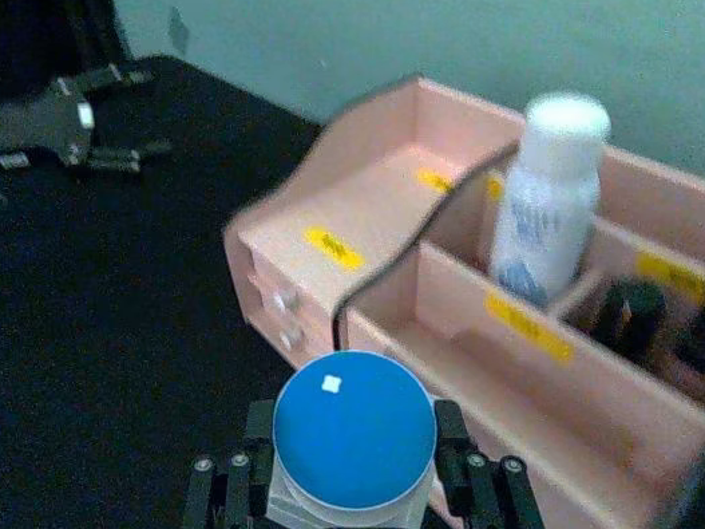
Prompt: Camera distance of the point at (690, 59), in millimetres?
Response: 335

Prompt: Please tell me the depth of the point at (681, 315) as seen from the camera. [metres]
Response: 0.27

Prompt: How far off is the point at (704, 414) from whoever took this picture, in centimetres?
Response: 22

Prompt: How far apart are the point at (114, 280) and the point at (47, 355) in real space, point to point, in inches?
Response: 3

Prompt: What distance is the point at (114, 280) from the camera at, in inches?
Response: 18

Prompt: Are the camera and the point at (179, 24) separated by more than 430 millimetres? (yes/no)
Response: Yes.

